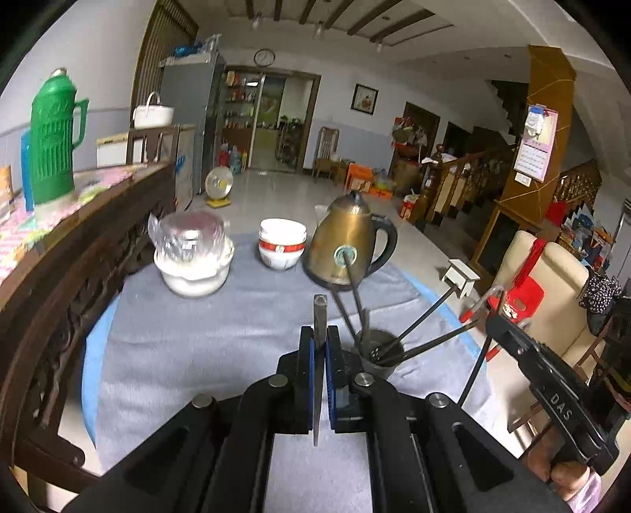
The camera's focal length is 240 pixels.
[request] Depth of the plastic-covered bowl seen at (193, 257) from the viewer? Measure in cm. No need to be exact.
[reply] 41 centimeters
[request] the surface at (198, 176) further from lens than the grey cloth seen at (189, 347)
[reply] yes
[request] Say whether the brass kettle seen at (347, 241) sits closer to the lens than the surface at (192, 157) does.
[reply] yes
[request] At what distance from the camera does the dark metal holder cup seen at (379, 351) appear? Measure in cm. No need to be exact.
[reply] 35 centimeters
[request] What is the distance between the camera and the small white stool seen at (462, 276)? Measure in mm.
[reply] 1771 millimeters
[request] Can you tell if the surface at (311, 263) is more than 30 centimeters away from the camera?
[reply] yes
